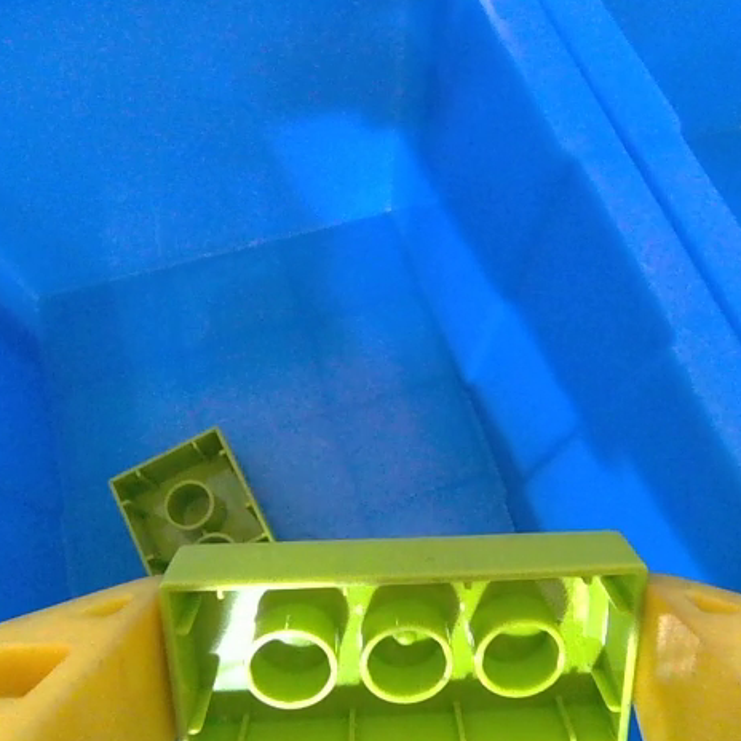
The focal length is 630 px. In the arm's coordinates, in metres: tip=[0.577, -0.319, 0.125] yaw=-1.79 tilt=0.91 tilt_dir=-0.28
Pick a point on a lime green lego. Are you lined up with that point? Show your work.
Lime green lego: pixel (403, 628)
Where the gripper would land if lowered straight down: (406, 611)
Offset right in the picture ≈ -0.001 m
Offset up in the picture ≈ -0.003 m
Picture right, in the arm's axes = (cos(yaw), sin(yaw)) = (cos(-1.79), sin(-1.79)) = (-0.217, -0.976)
Picture up, in the arm's axes = (-sin(yaw), cos(yaw)) = (0.976, -0.217)
Move = offset right × picture right + offset up × picture up = -0.001 × (-0.217, -0.976) + (-0.003) × (0.976, -0.217) = (-0.003, 0.002) m
Target = tip + move = (0.577, -0.319) + (-0.003, 0.002) = (0.574, -0.317) m
Length of the move = √((-0.003)² + 0.002²) = 0.004 m
Lined up (within 0.02 m)? 0.004 < 0.02, so yes
